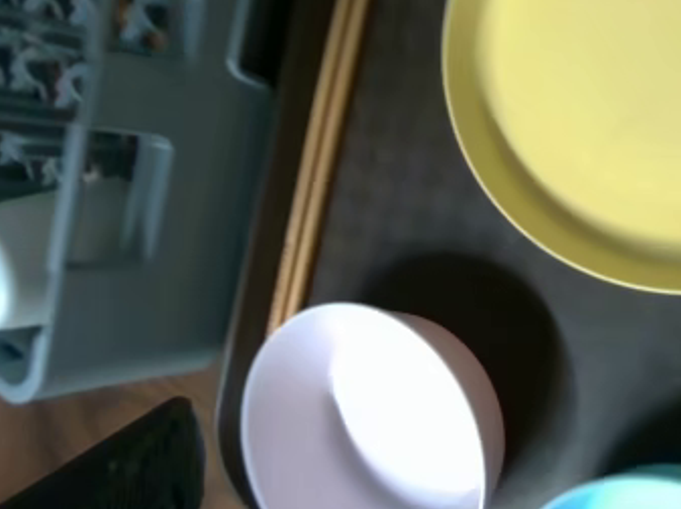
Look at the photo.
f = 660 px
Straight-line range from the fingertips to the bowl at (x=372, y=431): 9 inches.
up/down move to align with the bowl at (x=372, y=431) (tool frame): 6 inches down.
